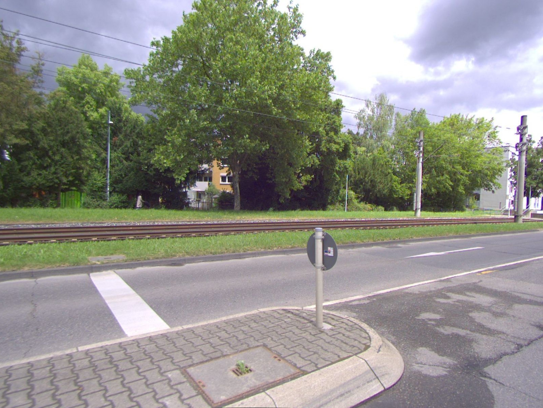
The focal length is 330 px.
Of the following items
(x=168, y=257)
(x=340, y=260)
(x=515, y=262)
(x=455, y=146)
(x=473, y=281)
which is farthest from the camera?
(x=455, y=146)

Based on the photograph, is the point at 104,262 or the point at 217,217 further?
the point at 217,217

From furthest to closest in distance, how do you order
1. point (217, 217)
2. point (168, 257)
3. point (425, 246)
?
point (217, 217) > point (425, 246) > point (168, 257)

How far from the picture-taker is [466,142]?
57.2 meters

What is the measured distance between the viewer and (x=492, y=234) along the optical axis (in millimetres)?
16380

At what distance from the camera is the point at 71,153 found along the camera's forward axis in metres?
25.2

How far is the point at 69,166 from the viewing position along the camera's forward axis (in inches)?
1000

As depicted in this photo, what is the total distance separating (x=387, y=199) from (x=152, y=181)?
128 feet

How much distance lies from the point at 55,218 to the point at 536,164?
74468 millimetres

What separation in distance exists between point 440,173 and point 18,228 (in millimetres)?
53377

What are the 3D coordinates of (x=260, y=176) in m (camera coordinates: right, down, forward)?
(-1.25, -2.89, 36.62)

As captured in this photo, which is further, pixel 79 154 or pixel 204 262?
pixel 79 154

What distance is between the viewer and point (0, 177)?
23.0m

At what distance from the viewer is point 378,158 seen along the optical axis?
169ft

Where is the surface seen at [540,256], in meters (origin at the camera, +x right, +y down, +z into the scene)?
(7.78, 1.46, 10.12)

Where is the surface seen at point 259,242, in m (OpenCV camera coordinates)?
(-0.36, 1.07, 9.57)

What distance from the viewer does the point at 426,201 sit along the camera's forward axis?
60067mm

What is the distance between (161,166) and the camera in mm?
24694

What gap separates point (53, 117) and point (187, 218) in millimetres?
14317

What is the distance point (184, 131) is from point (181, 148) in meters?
3.04

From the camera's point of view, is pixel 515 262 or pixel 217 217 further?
pixel 217 217

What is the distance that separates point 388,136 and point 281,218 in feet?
134

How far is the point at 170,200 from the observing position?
30988mm
